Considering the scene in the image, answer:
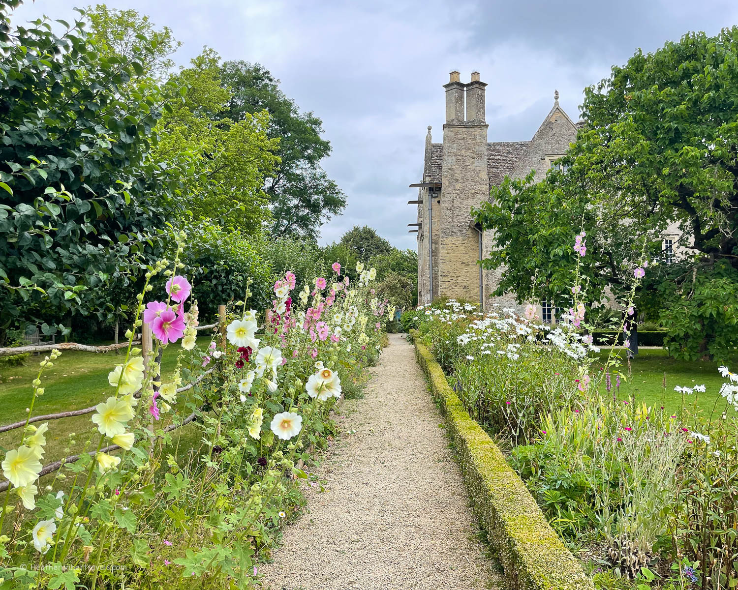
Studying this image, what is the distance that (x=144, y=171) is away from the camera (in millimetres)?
3908

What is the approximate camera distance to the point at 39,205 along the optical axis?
2.66 meters

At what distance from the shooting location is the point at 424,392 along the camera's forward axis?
24.3ft

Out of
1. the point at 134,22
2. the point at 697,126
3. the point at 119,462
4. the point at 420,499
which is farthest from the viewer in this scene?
the point at 134,22

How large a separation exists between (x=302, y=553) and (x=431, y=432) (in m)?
2.74

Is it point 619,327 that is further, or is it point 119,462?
point 619,327

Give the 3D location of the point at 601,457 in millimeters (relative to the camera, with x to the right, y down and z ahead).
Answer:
(1506, 1051, 2934)

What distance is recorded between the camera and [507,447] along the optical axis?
14.4ft

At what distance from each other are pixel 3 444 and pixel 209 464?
17.9 feet

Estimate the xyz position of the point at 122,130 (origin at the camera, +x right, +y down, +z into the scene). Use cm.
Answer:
(-179, -119, 329)

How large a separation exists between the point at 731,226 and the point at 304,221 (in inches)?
888

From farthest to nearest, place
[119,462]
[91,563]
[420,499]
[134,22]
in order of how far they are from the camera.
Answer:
[134,22] → [420,499] → [91,563] → [119,462]

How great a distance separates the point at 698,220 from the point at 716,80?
300cm

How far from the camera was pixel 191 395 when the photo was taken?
3.30 metres

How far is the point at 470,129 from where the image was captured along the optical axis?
18750 mm

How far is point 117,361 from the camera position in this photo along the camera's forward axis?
11.4m

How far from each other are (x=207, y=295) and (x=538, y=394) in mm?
6551

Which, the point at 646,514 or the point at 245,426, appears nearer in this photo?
the point at 646,514

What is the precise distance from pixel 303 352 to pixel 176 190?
1.90 m

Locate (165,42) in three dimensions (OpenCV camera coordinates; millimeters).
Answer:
(-7819, -9710, 17438)

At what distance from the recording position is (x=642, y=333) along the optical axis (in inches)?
683

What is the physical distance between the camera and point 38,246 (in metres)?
2.90
